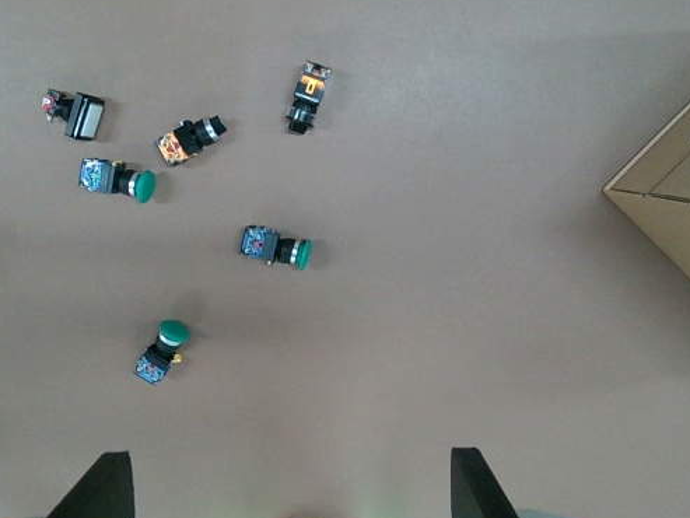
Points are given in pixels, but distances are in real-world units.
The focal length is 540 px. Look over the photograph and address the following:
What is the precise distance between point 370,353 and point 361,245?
0.138 metres

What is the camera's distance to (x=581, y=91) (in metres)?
0.620

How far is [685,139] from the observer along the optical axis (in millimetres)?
573

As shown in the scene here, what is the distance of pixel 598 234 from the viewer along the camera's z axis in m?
0.655

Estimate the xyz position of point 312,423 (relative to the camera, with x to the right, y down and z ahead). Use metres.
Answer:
(-0.042, 0.214, 0.703)

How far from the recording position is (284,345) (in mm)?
680

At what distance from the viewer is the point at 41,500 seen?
2.375 ft

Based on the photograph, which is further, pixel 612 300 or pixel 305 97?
pixel 612 300

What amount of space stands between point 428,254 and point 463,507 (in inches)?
20.88

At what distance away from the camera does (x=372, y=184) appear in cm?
63.9

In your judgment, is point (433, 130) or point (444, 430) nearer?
point (433, 130)

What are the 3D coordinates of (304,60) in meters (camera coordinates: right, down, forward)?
(-0.046, -0.224, 0.610)

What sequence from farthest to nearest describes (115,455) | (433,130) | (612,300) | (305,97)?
(612,300) > (433,130) > (305,97) > (115,455)

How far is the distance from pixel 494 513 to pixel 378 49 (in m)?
0.571

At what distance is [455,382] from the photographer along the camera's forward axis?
69.3cm

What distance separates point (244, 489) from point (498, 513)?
0.680 metres

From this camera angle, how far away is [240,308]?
26.38 inches

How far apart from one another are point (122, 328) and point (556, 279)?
54.2 cm

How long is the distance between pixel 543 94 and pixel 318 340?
1.289 ft

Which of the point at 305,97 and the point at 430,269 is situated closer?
the point at 305,97

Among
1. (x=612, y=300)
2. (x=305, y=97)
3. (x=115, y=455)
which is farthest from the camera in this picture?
(x=612, y=300)

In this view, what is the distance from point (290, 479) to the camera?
72.0 cm

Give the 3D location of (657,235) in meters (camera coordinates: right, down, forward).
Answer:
(0.356, -0.026, 0.626)
